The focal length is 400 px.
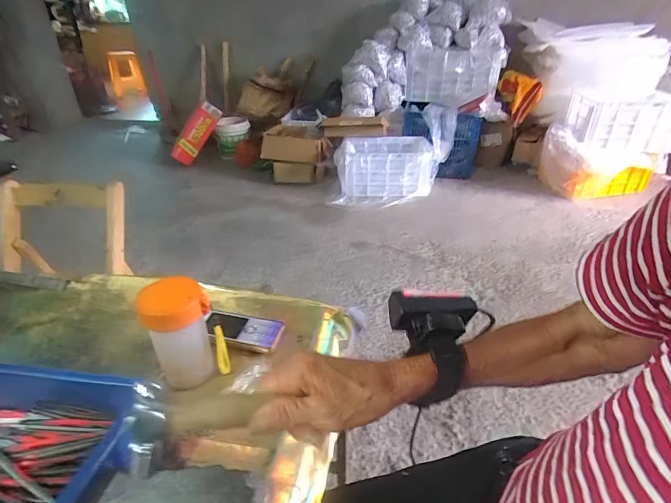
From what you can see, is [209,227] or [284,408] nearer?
[284,408]

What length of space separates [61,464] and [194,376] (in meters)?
0.161

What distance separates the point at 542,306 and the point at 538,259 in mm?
355

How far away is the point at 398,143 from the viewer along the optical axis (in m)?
2.550

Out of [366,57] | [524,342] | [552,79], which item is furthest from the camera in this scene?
[366,57]

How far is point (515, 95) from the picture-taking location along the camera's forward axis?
2.420 m

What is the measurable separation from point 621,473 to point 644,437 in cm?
2.6

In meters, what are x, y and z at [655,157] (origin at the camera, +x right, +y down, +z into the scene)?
(1.666, -0.490, 2.057)

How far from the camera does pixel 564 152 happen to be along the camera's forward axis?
6.776 feet

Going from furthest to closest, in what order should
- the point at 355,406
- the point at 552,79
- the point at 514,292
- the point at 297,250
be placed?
the point at 552,79 > the point at 297,250 > the point at 514,292 > the point at 355,406

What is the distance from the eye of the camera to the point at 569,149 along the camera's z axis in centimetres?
205.6

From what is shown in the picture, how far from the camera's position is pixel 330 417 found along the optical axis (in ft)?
0.886

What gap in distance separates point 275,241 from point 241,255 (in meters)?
0.200

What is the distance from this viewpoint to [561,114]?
2192mm

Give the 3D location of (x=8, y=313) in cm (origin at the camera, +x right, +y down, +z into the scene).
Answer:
(-51.4, 9.7, 62.6)

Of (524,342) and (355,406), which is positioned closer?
(355,406)

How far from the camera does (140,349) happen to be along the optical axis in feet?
1.834

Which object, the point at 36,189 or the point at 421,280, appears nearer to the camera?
the point at 36,189

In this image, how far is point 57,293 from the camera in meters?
0.663

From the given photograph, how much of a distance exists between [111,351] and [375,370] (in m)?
0.432

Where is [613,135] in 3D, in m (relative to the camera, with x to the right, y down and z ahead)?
(1.411, -0.589, 2.001)

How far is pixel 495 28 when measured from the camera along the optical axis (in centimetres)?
240.5

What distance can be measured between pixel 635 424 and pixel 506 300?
1.395 meters
